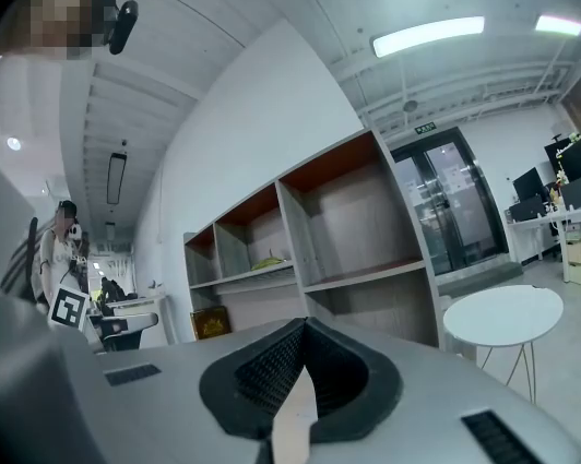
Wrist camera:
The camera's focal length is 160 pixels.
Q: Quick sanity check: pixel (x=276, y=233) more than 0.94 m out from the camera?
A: No
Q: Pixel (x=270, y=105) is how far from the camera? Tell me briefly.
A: The z-distance from the camera to pixel (x=270, y=105) is 66.6 cm.
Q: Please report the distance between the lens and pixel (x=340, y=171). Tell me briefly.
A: Pixel (x=340, y=171) lies at roughly 42.5 cm from the camera.
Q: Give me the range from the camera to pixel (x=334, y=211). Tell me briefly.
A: Seen from the camera, pixel (x=334, y=211) lies at a depth of 45.6 cm.
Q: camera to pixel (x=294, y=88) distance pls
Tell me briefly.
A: Pixel (x=294, y=88) lies at roughly 59.5 cm from the camera.
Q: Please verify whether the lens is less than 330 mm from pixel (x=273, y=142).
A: No
